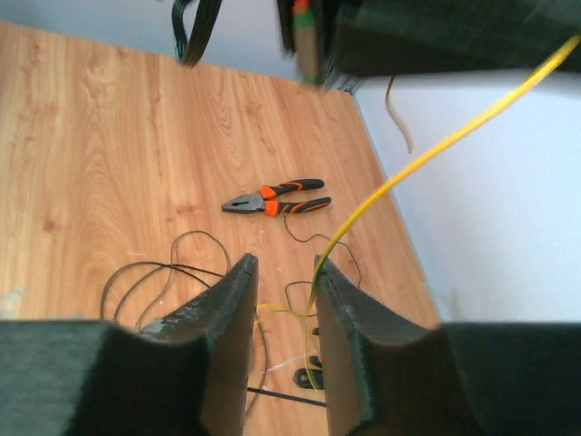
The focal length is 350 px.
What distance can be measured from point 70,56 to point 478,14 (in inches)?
25.42

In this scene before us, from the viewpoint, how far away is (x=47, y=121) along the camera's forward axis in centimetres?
48.7

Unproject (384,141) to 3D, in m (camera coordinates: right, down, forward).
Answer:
(0.214, -0.165, 0.783)

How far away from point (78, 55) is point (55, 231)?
1.023 ft

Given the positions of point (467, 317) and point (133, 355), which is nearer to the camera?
point (133, 355)

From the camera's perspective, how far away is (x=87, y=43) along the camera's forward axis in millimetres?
581

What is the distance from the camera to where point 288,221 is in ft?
1.920

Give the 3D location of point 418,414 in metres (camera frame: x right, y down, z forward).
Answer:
(0.019, 0.029, 0.051)

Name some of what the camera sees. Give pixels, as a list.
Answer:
- zip tie (285,396)

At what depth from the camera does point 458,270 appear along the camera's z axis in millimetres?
620

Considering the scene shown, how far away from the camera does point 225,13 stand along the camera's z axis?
2.111 feet

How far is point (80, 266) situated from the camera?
0.418 metres

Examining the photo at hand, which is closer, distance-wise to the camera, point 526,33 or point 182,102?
point 526,33

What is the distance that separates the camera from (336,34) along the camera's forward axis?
0.103 metres

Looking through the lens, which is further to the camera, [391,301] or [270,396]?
[391,301]

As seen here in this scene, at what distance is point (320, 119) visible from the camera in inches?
29.57

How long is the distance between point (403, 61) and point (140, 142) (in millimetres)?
511

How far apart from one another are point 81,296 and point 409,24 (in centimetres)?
43.7
